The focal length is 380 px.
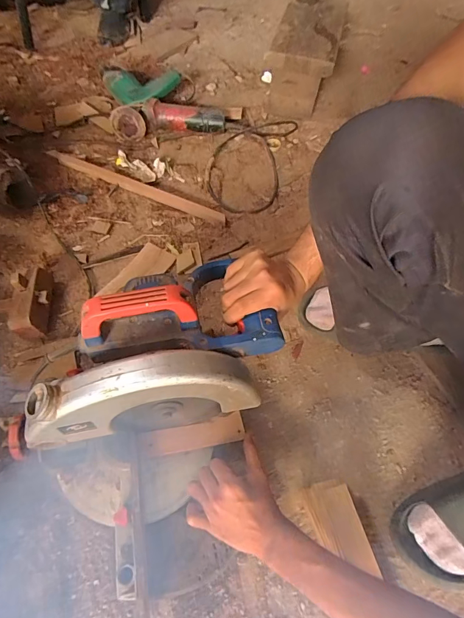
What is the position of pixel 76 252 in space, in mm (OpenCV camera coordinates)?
(-322, -118, 753)

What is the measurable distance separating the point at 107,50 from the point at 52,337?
1008mm

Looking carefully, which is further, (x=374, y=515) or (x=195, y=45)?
(x=195, y=45)

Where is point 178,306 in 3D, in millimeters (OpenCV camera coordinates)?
(-59, -4, 396)

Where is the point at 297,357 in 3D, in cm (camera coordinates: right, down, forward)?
(10.8, 8.1, 66.4)

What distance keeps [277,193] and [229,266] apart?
451 millimetres

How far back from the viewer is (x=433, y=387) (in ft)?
2.117

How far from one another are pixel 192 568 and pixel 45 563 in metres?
0.195

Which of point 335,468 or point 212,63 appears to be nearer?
point 335,468

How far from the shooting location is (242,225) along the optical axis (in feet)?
2.692

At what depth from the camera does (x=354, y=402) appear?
2.058 feet

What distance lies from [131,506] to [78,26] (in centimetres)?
146.0

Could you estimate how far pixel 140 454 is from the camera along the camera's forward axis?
0.515 metres

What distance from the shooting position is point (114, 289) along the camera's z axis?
71.4cm

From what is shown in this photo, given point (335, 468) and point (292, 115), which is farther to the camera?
point (292, 115)

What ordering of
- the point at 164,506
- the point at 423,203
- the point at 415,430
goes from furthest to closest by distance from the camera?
the point at 415,430
the point at 164,506
the point at 423,203

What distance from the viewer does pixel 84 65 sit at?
3.555 feet

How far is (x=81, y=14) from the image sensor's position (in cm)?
125.9

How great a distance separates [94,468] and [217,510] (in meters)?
0.174

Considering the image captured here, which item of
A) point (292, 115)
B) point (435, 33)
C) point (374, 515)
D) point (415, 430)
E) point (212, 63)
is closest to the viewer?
point (374, 515)

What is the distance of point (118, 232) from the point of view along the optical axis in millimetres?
788

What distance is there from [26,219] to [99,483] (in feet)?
1.953

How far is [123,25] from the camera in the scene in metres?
1.187
